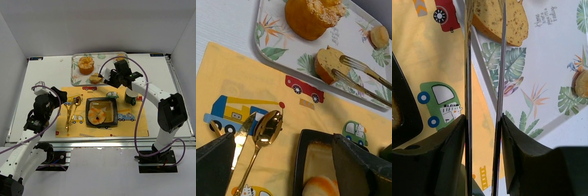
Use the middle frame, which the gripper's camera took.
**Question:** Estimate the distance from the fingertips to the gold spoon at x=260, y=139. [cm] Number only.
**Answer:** 18.9

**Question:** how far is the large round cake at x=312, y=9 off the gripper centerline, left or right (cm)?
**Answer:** right 4.6

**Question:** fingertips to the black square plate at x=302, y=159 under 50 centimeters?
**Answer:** yes

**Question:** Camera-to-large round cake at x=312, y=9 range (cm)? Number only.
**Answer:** 39.0

